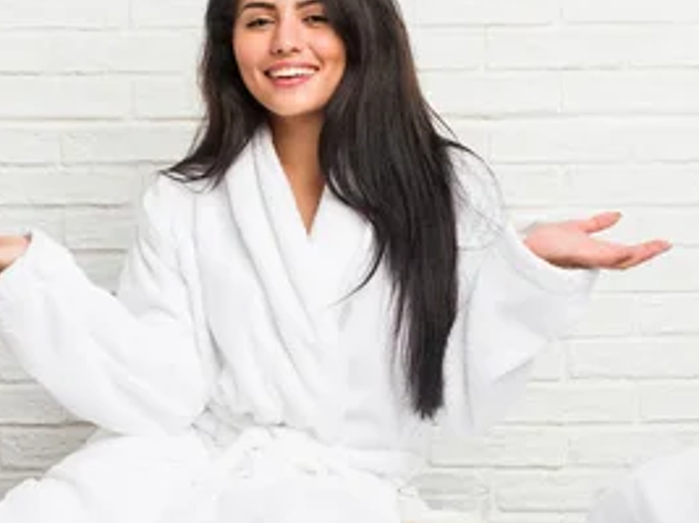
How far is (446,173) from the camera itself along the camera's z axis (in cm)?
283

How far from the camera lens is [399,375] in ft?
8.95

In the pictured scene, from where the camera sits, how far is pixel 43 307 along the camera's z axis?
2562 millimetres

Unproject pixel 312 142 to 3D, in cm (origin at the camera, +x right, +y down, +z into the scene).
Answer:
(-6, -18, 285)

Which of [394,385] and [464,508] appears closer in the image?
[394,385]

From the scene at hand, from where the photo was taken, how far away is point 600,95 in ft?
10.7

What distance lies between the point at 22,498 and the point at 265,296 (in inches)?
19.0

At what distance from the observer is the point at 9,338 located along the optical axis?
2.58 m

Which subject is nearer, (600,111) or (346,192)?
(346,192)

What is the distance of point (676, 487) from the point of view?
256cm

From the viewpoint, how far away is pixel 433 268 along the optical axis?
273cm

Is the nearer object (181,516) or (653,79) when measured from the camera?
(181,516)

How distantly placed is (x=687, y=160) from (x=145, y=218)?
1.01m

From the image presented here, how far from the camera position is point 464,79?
3247 mm

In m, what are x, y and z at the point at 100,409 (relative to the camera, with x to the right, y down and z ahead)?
(-0.35, 0.21, 2.63)

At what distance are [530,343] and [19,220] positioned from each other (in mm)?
992

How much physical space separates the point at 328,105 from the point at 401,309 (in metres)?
0.34

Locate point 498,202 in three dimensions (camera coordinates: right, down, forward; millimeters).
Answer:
(226, -89, 2841)

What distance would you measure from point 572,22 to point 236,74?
671mm

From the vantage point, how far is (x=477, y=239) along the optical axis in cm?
278

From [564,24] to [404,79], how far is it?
51 centimetres
